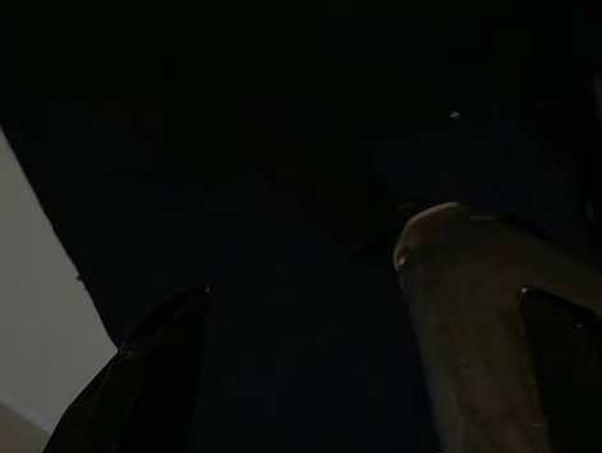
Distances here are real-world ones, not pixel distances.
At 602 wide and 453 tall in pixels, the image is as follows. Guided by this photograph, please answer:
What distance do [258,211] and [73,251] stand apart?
0.221 m

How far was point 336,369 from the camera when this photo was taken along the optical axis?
601mm

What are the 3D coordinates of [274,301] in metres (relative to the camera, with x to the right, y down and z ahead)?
(-0.031, 0.087, 0.593)

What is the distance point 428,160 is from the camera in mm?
555

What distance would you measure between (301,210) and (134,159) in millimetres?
191

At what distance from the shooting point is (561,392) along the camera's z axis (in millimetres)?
92

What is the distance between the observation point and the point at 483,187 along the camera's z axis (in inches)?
21.79

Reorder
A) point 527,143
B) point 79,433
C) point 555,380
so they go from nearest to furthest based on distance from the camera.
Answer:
1. point 79,433
2. point 555,380
3. point 527,143

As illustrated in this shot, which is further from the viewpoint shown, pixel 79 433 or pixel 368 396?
pixel 368 396

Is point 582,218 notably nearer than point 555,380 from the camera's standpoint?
No

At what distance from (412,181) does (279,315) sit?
21.6 cm

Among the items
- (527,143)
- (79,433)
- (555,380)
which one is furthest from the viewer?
(527,143)

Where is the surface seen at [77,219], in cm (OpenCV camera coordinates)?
(-25.4, -0.8, 59.2)

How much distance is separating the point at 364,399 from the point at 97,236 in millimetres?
367

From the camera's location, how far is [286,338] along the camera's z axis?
0.598 meters

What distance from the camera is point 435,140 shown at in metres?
0.551

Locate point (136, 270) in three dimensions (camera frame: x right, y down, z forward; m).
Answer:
(-0.190, 0.051, 0.597)

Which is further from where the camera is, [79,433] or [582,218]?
[582,218]

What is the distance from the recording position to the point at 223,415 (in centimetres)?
62.1

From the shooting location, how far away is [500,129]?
54.2cm

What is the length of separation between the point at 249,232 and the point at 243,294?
7.4 centimetres

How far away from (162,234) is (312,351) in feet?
0.718

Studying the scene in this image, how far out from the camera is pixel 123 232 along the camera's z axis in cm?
58.9
